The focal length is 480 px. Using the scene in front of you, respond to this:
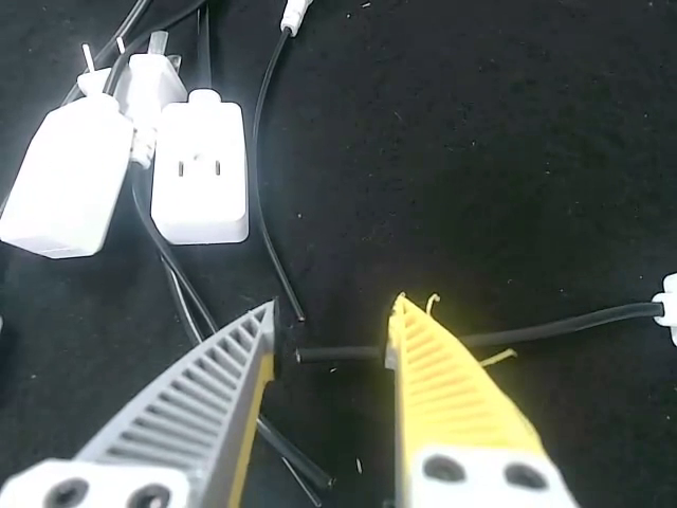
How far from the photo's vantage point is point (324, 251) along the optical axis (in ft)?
0.597

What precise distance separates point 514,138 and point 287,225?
0.351 ft

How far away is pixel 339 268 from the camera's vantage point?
0.589 feet

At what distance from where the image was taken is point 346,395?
0.531 ft

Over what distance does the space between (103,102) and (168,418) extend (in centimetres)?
12.4

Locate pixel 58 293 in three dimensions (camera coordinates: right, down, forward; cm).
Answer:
(-9.3, 1.6, 16.8)

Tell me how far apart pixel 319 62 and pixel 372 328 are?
0.124m

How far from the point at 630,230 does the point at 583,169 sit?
0.031 meters

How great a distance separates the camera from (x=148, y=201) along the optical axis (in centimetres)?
17.6

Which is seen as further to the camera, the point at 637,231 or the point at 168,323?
the point at 637,231

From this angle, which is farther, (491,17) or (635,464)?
(491,17)

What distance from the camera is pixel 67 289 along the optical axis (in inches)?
6.64

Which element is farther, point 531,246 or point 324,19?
point 324,19

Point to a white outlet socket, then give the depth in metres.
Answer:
(202, 163), 0.164 metres

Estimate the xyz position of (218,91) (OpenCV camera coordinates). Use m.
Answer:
(-0.047, -0.067, 0.207)

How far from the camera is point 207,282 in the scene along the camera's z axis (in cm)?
17.3

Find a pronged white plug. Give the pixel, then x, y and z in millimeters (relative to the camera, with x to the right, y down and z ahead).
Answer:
(67,180), at (-82, -21, 153)

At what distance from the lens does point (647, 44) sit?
0.785 ft

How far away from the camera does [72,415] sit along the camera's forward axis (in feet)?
0.503
